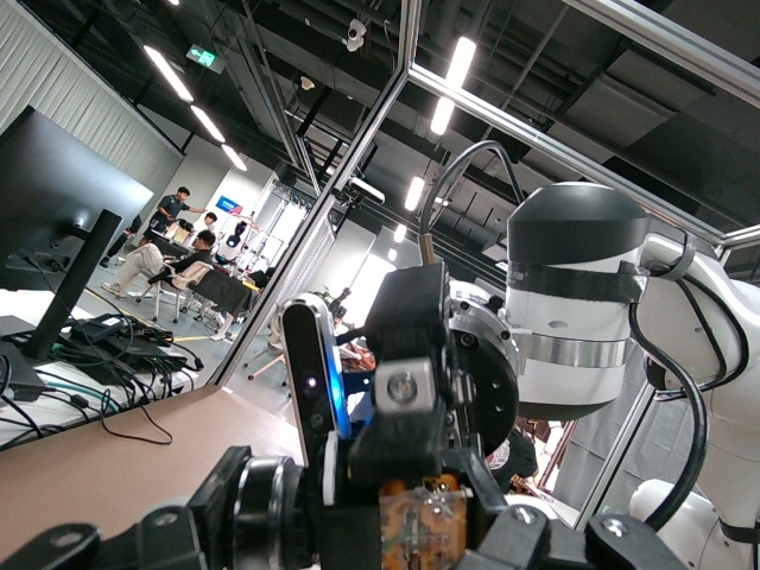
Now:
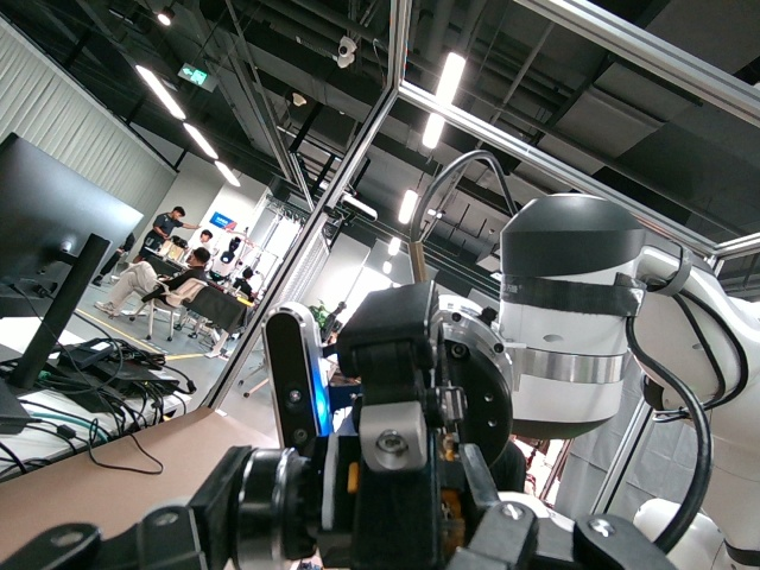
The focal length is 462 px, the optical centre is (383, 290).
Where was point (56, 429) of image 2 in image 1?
[70, 398]
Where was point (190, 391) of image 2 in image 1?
[197, 368]
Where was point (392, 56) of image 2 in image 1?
[403, 38]
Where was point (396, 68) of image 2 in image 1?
[406, 50]
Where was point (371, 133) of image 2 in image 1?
[379, 117]
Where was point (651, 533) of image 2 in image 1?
[645, 512]
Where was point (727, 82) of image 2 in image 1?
[743, 69]
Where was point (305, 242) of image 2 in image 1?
[311, 227]
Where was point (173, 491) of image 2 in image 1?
[182, 461]
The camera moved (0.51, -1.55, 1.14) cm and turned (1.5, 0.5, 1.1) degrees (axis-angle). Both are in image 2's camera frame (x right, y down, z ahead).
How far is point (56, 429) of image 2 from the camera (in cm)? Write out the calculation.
Match in image 1: (70, 398)
Lens distortion: small
With the camera's turn undone = (70, 398) rotated by (-1.5, -0.5, -1.1) degrees = (64, 418)
Parallax in y = 418 - 429 = -11 px
Pixels from centre = 418 - 290 = 128 px
Depth = (focal length * move down - pixels from centre * move ahead) / parallax = (462 * (-1.55) - 128 * 1.14) / (-11) = (-716.1 - 145.92) / (-11) = -862.02 / (-11) = 78.4 cm
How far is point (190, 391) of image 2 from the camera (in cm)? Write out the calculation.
Match in image 1: (197, 368)
Lens distortion: small
With the camera's turn undone = (197, 368) rotated by (-1.5, -0.5, -1.1) degrees = (193, 384)
Parallax in y = 384 - 391 = -7 px, too small to triangulate
Depth: about 128.5 cm
